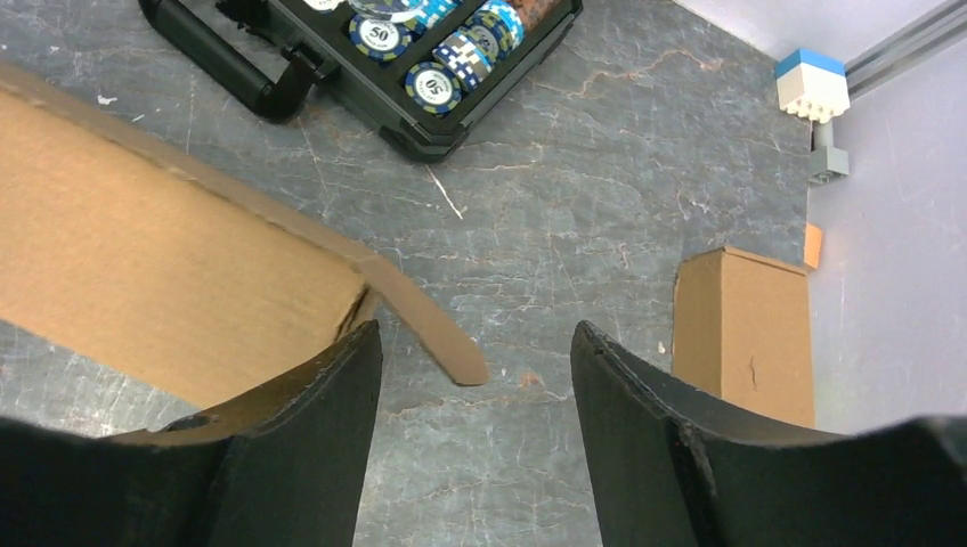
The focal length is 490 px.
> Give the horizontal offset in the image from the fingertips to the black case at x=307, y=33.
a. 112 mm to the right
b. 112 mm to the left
b
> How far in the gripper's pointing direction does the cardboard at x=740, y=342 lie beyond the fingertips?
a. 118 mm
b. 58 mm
a
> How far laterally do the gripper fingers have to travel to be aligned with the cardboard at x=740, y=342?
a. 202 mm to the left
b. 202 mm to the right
b
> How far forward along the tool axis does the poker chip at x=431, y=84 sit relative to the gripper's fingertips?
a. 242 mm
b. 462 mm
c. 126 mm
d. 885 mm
a
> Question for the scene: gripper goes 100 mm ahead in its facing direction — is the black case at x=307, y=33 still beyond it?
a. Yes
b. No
a
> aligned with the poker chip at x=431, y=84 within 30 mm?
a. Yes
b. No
b
